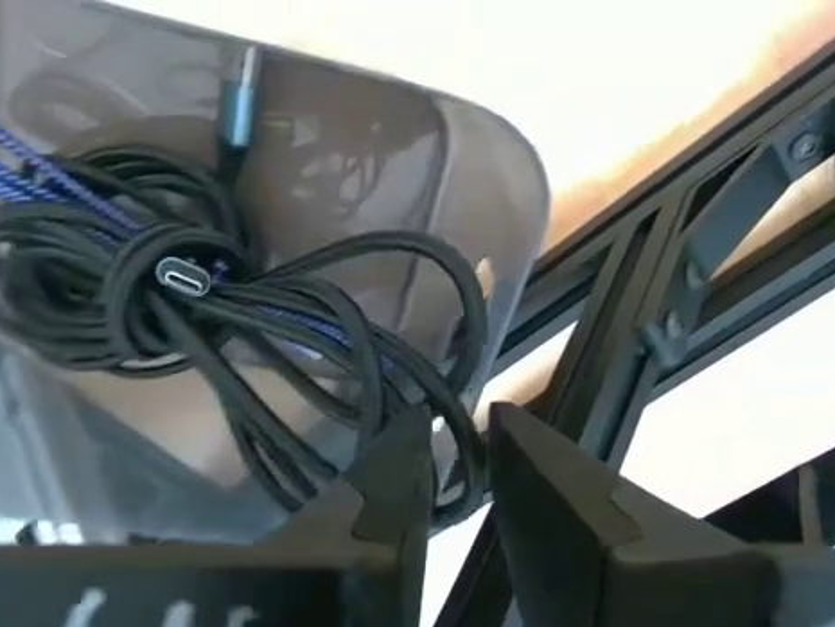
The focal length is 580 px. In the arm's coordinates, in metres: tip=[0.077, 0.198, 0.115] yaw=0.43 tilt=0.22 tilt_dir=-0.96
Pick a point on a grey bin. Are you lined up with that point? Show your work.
Grey bin: at (83, 87)
Where the gripper would land: (412, 196)
Offset right in the image ≈ -0.106 m
Offset up in the image ≈ 0.039 m
Image right, in the arm's axes = (cos(yaw), sin(yaw)) = (cos(0.43), sin(0.43)) = (0.909, 0.417)
Image up, in the arm's axes = (-sin(yaw), cos(yaw)) = (-0.417, 0.909)
Move = offset right · image right + offset up · image up = -0.106 · (0.909, 0.417) + 0.039 · (-0.417, 0.909) = (-0.113, -0.009) m
New position = tip + move = (0.077, 0.198) + (-0.113, -0.009) = (-0.036, 0.189) m
Length of the move = √((-0.113)² + (-0.009)²) = 0.113 m
Lined up (within 0.02 m)? 0.113 ≥ 0.02, so no
